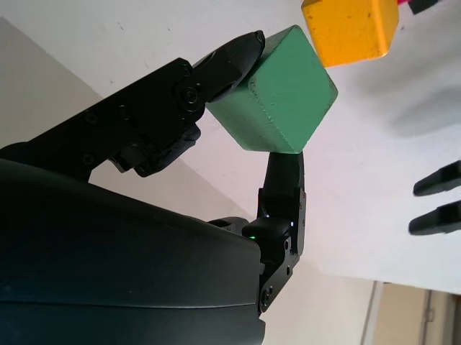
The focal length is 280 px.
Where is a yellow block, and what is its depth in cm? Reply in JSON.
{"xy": [351, 29], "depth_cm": 18.2}
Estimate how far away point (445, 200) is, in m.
0.399
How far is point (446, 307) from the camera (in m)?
1.689
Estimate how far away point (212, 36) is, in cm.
35.8
